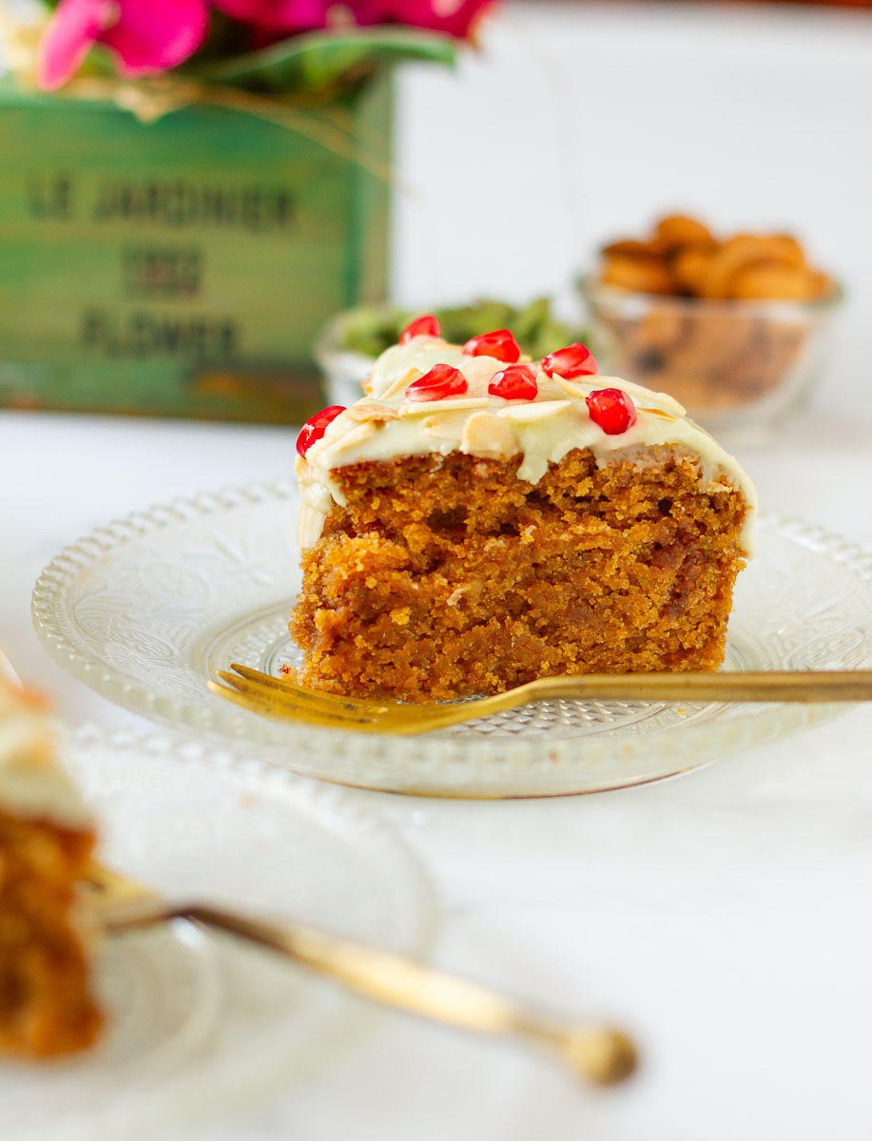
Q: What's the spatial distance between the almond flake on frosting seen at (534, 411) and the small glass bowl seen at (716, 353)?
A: My estimate is 19.8 centimeters.
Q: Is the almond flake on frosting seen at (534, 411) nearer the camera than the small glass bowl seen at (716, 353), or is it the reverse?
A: The almond flake on frosting is in front.
